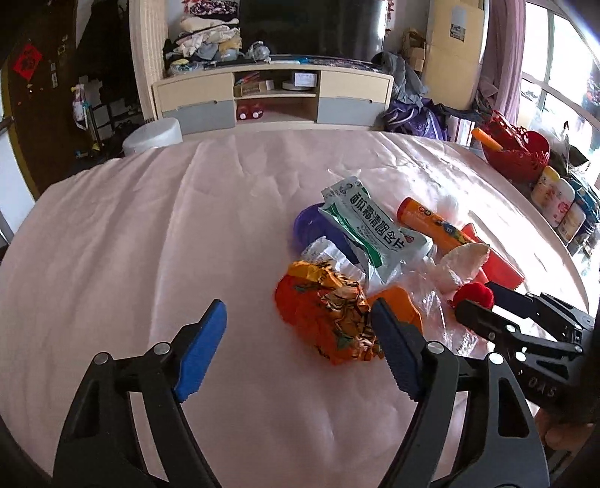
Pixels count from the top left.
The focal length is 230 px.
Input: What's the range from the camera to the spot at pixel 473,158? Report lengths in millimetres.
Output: I'd estimate 390 millimetres.
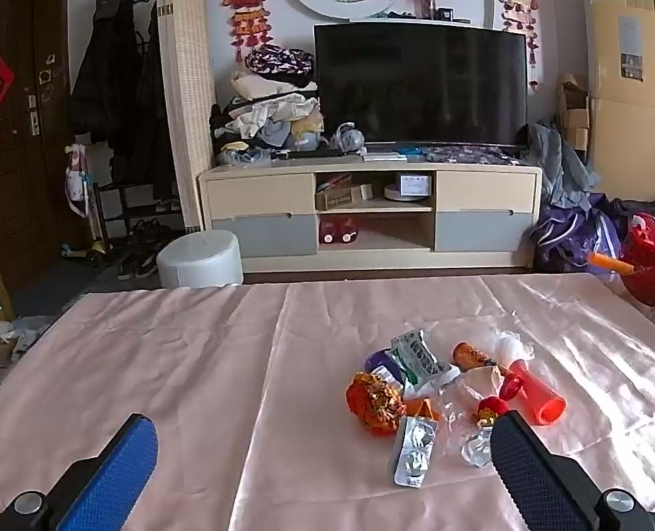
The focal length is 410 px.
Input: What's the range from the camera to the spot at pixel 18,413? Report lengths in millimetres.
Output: I'd estimate 398 millimetres.
